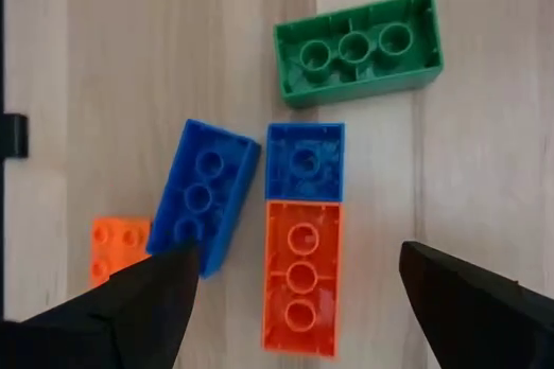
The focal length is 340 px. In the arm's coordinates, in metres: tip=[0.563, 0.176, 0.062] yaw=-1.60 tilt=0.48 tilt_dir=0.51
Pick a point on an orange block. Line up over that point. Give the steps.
Orange block: pixel (303, 222)
Where the gripper would land: (319, 240)
Offset right in the image ≈ -0.006 m
Offset up in the image ≈ 0.007 m
Image right, in the arm's axes = (cos(yaw), sin(yaw)) = (cos(-1.60), sin(-1.60)) = (-0.029, -1.000)
Image up, in the arm's axes = (-sin(yaw), cos(yaw)) = (1.000, -0.029)
Move = offset right × image right + offset up × image up = -0.006 × (-0.029, -1.000) + 0.007 × (1.000, -0.029) = (0.007, 0.006) m
Target = tip + move = (0.563, 0.176) + (0.007, 0.006) = (0.570, 0.182) m
Length of the move = √(0.007² + 0.006²) = 0.009 m
Already lined up (within 0.02 m)? 0.009 < 0.02, so yes
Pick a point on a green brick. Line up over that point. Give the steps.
Green brick: pixel (359, 52)
Where the gripper would land: (319, 240)
Offset right in the image ≈ 0.018 m
Offset up in the image ≈ 0.079 m
Image right, in the arm's axes = (cos(yaw), sin(yaw)) = (cos(-1.60), sin(-1.60)) = (-0.029, -1.000)
Image up, in the arm's axes = (-sin(yaw), cos(yaw)) = (1.000, -0.029)
Move = offset right × image right + offset up × image up = 0.018 × (-0.029, -1.000) + 0.079 × (1.000, -0.029) = (0.078, -0.020) m
Target = tip + move = (0.563, 0.176) + (0.078, -0.020) = (0.641, 0.156) m
Length of the move = √(0.078² + (-0.020)²) = 0.081 m
Already lined up (within 0.02 m)? 0.081 ≥ 0.02, so no
